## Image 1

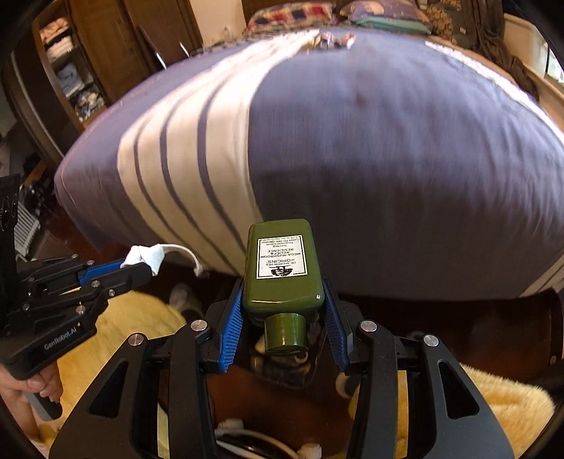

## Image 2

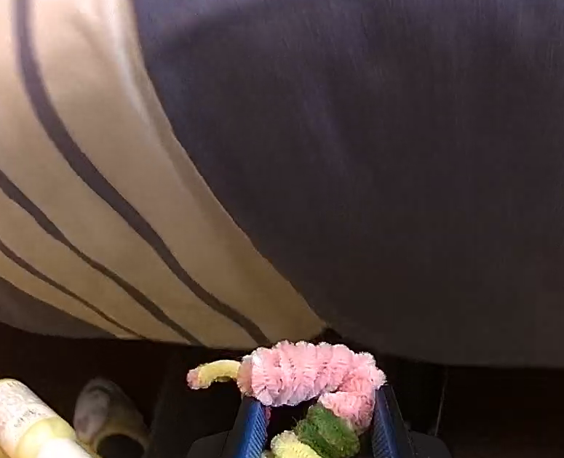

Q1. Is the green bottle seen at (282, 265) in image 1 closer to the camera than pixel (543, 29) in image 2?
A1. no

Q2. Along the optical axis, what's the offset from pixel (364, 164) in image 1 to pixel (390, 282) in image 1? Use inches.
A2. roughly 4.0 inches

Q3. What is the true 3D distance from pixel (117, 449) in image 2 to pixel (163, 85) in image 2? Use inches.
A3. roughly 18.6 inches

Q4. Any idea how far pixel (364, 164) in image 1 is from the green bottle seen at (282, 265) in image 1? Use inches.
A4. roughly 3.5 inches

